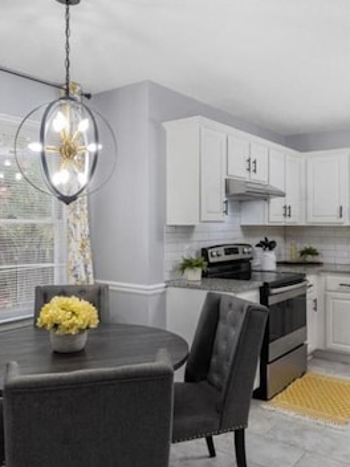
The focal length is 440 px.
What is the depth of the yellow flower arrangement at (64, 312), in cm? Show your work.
Endpoints: (37, 317), (99, 316)
Actual span ≈ 29.7 cm
Span in pixels = sqrt((99 - 37)^2 + (317 - 316)^2) = 62 px
Distance = focal length * actual span / span in pixels = 440 * 29.7 / 62 = 210.8 cm
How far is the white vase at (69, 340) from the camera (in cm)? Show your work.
Endpoints: (49, 341), (87, 340)
Actual span ≈ 18.4 cm
Span in pixels = sqrt((87 - 49)^2 + (341 - 340)^2) = 38 px
Distance = focal length * actual span / span in pixels = 440 * 18.4 / 38 = 213.1 cm
